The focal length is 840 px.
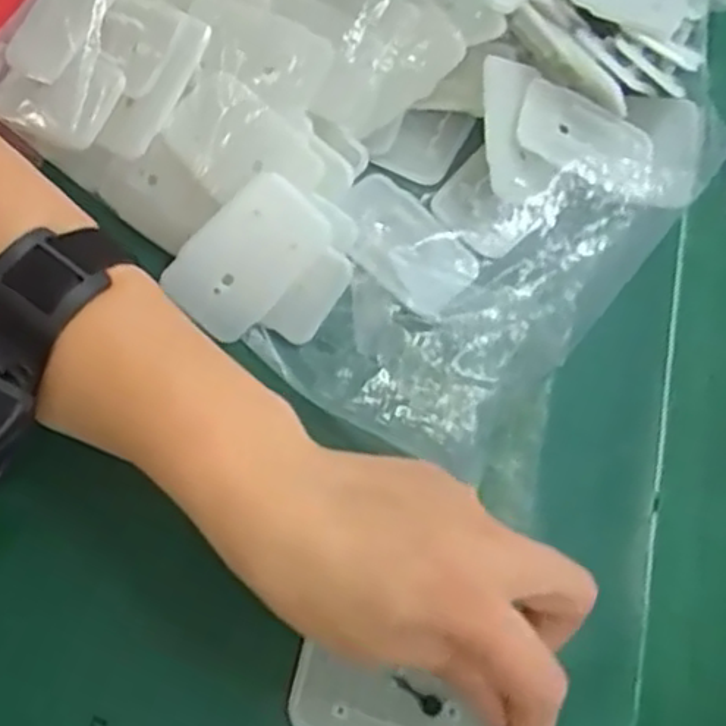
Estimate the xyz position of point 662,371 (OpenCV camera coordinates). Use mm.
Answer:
(120, 1, 369)

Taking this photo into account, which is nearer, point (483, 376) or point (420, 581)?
point (420, 581)

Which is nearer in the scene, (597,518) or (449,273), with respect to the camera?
(597,518)

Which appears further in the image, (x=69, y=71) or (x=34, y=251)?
(x=69, y=71)

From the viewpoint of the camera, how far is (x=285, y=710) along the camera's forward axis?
30.9 cm

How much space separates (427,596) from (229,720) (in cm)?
9.6

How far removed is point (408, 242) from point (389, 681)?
0.596 feet

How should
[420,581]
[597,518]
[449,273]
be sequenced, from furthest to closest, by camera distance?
[449,273] → [597,518] → [420,581]

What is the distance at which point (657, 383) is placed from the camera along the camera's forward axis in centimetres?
37.0

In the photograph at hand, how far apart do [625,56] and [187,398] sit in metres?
0.274

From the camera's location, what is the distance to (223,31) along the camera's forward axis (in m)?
0.351

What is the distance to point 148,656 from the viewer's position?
1.020ft

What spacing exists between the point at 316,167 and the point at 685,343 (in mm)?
191

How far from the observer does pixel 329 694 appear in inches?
12.12

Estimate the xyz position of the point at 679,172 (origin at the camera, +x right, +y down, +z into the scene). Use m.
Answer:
(0.138, -0.087, 0.390)

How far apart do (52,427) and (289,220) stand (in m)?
0.124

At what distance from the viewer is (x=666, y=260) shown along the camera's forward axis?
38.9cm

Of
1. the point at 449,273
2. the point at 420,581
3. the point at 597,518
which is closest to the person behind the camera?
the point at 420,581

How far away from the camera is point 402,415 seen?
14.11 inches

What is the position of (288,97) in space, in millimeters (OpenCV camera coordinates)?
(-32, -113, 346)

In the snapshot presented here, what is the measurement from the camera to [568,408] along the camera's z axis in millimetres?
369

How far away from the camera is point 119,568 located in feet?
1.027

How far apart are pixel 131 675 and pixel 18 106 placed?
0.243 meters
